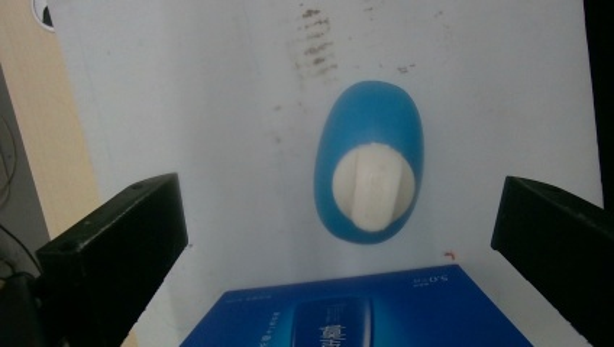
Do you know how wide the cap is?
approx. 34 mm

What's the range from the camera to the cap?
approx. 118 mm

